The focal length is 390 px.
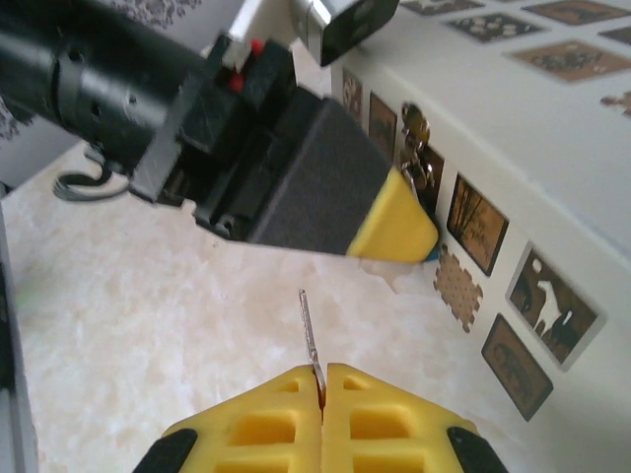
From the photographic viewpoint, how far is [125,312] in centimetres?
33.1

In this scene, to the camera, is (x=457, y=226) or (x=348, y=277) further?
(x=348, y=277)

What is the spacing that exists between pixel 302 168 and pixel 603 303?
0.093 metres

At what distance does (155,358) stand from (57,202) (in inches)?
12.49

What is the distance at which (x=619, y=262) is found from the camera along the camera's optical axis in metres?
0.085

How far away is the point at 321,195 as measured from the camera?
0.132 m

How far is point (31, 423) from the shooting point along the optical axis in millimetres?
297

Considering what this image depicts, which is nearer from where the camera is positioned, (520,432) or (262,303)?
(520,432)

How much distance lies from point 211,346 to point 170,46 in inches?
7.92

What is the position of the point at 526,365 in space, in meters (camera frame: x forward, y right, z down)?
(0.131, 0.072, 0.042)

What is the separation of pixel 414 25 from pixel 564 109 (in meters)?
0.108

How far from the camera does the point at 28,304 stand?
1.270 ft

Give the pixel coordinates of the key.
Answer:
(310,333)

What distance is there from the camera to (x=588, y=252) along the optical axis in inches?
3.66

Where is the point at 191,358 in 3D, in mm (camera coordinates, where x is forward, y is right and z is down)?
(281, -90, 85)

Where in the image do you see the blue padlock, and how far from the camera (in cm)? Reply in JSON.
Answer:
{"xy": [434, 254], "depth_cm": 16.7}

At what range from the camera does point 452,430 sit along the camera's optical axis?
0.063 metres

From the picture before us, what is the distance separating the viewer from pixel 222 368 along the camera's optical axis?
0.876ft
